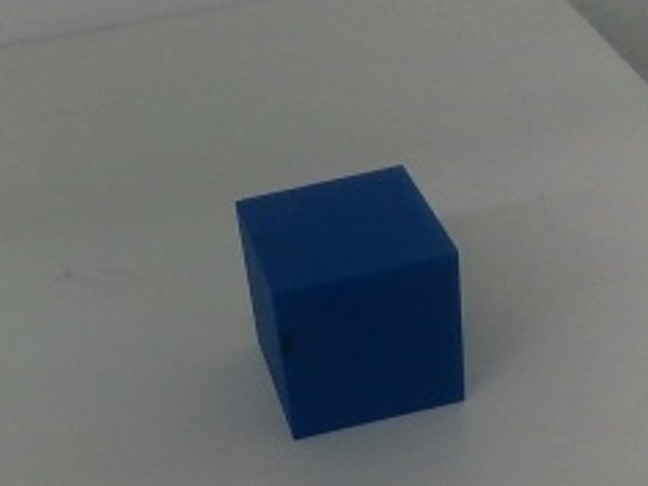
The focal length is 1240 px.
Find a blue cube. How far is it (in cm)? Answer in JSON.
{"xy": [352, 300], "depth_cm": 32.2}
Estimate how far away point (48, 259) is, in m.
0.45
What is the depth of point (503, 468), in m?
0.33
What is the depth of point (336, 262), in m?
0.32
